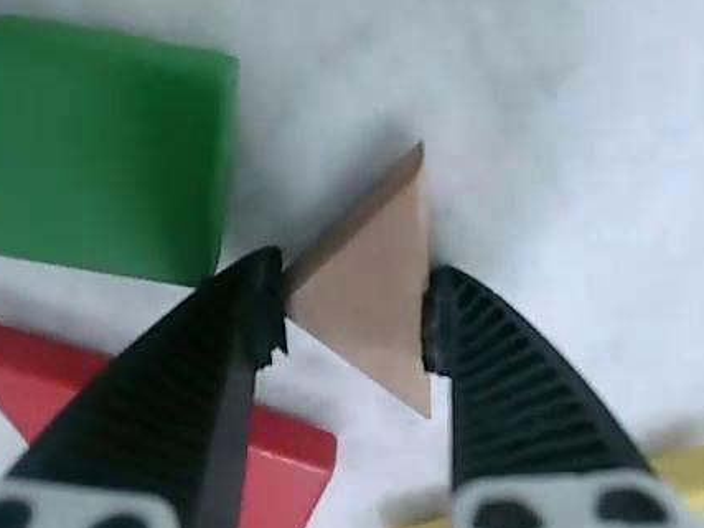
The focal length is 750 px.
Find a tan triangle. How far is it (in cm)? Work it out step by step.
Location: (371, 284)
Opposite edges: (286, 280), (427, 280)
Apparent size = 427 − 286 = 141 px
Physical size ≈ 2.4 cm
Distance from the camera = focal length × physical size / apparent size = 750 × 2.4 / 141 = 12.8 cm
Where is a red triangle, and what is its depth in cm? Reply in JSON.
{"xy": [271, 447], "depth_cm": 13.9}
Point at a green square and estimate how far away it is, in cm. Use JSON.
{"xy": [98, 149], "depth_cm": 11.4}
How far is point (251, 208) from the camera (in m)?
0.125
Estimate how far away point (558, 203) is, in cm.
12.0
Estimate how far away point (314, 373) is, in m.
0.137
